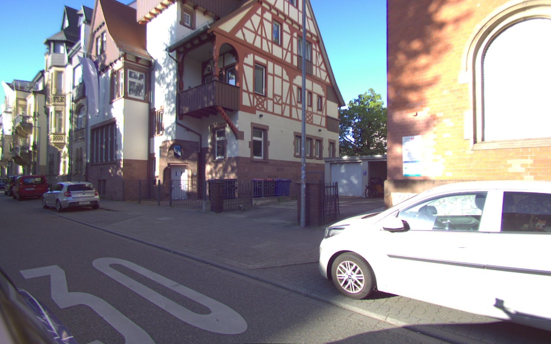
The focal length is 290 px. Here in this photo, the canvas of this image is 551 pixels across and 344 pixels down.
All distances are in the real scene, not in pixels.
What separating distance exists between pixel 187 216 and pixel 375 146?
30970mm

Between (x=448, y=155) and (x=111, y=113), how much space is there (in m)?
19.9

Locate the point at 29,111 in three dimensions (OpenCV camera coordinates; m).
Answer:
(-31.69, -7.55, 37.49)

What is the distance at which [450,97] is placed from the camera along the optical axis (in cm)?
619

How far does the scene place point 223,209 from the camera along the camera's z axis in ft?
38.1

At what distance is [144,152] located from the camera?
18.8 meters

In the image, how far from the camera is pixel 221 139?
19.6m

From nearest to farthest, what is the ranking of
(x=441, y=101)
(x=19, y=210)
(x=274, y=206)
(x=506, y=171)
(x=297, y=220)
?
1. (x=506, y=171)
2. (x=441, y=101)
3. (x=297, y=220)
4. (x=274, y=206)
5. (x=19, y=210)

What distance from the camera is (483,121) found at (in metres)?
5.91

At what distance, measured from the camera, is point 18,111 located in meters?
37.4

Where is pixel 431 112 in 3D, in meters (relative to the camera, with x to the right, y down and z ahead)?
(3.58, -1.28, 6.40)

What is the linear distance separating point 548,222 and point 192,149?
16916mm

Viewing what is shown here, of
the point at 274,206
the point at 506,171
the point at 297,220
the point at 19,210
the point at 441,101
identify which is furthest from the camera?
the point at 19,210

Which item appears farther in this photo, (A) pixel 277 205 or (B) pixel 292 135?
(B) pixel 292 135

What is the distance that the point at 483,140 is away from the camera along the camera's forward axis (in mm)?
5878

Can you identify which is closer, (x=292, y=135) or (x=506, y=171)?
(x=506, y=171)

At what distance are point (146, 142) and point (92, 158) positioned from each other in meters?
6.24

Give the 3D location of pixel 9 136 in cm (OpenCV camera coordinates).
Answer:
(-4158, -527, 4556)

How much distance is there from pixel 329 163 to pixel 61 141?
78.1ft

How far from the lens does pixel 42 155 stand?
1400 inches

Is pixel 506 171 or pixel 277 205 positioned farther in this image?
pixel 277 205

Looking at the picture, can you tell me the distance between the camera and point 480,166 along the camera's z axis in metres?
5.83

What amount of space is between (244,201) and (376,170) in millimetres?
9743
